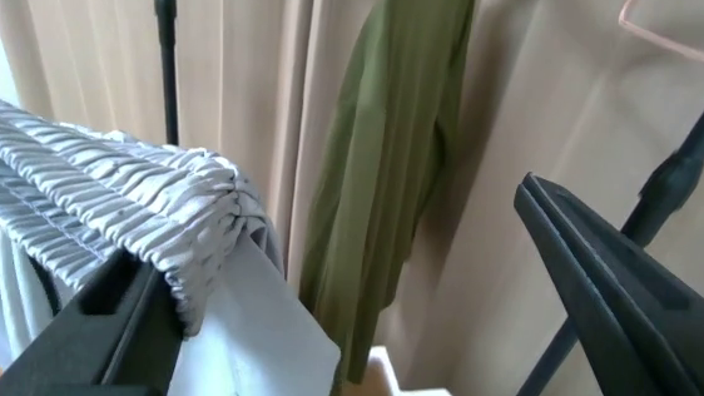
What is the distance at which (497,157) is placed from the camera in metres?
0.706

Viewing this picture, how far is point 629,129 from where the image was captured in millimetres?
604

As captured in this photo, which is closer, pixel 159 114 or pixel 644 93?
pixel 644 93

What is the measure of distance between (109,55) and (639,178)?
3.711 feet

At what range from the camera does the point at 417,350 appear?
1007 millimetres

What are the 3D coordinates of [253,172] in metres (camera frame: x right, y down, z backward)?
(-0.228, -0.059, -0.936)

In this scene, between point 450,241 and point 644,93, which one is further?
point 450,241

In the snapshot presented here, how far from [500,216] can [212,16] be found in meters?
0.698

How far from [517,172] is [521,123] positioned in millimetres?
86

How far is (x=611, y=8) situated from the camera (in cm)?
54.4

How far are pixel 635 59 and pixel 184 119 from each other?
2.966 ft

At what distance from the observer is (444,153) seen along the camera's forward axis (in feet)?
2.355

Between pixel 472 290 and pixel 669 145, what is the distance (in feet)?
1.424

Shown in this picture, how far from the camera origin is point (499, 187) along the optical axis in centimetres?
73.2

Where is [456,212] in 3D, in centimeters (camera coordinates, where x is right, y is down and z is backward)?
(20.2, 2.8, -79.0)

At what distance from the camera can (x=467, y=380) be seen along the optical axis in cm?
98.8

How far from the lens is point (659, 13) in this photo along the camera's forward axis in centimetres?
52.6

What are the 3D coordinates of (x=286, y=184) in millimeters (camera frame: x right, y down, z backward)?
(-155, -31, -954)

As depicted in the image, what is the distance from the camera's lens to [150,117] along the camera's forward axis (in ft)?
3.430

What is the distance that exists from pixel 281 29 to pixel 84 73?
2.190 ft

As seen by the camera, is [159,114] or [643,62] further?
[159,114]
